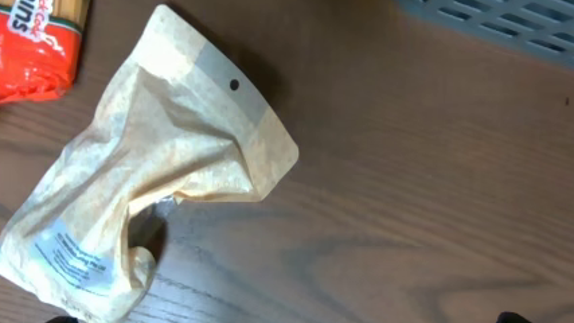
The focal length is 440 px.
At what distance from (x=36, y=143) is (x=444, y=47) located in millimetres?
319

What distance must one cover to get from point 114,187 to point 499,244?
298 millimetres

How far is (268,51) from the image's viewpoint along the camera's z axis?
0.34 metres

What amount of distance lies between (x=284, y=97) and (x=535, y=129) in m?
0.20

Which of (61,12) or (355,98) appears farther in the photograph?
(355,98)

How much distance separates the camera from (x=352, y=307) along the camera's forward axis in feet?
1.12

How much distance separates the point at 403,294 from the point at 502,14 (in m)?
0.21

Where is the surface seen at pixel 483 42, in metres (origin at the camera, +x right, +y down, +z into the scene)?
(0.154, -0.093, 0.359)

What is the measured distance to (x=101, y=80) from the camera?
319 millimetres

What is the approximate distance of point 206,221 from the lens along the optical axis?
32.7cm

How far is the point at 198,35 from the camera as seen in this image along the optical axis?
303 millimetres

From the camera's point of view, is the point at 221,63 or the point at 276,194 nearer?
the point at 221,63

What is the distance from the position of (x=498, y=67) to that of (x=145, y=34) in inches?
10.75

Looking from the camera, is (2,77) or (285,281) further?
(285,281)

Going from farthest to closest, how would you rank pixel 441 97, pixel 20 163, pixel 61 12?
pixel 441 97, pixel 20 163, pixel 61 12

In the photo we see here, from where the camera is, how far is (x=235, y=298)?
329mm

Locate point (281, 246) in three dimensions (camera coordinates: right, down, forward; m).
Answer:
(-0.005, 0.066, 0.334)

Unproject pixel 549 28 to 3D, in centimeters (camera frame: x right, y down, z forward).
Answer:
(16.4, -8.2, 28.6)

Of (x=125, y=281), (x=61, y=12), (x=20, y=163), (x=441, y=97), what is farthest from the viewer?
(x=441, y=97)

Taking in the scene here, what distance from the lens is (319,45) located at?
0.34 meters

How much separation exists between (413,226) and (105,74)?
26.2 cm

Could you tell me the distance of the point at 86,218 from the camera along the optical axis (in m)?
0.27

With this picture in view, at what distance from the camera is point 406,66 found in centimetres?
35.0
